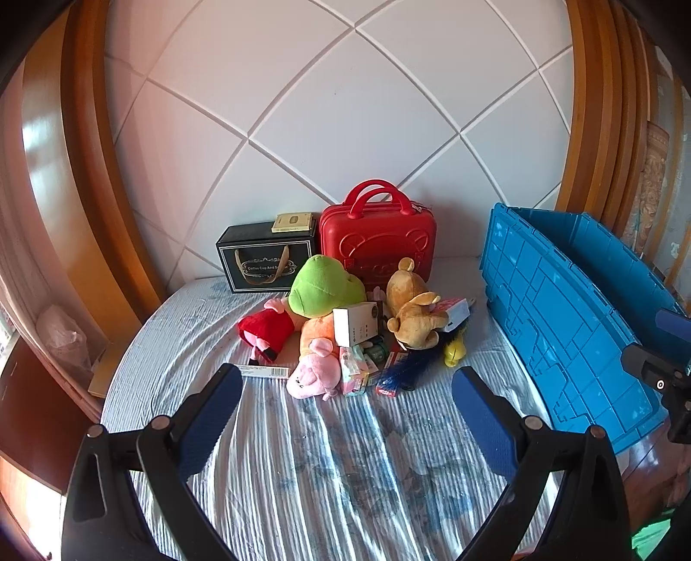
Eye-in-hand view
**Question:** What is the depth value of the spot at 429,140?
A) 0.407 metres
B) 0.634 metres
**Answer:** B) 0.634 metres

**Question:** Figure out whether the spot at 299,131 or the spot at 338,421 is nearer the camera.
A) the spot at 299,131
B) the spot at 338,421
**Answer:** B) the spot at 338,421

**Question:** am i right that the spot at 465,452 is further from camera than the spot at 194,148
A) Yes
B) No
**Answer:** B) No

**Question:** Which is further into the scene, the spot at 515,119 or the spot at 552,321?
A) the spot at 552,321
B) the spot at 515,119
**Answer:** B) the spot at 515,119

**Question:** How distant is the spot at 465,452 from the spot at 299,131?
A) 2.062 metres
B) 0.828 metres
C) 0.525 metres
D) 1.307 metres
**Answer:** B) 0.828 metres

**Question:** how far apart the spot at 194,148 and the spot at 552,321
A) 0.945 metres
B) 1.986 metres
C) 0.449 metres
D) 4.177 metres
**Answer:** A) 0.945 metres

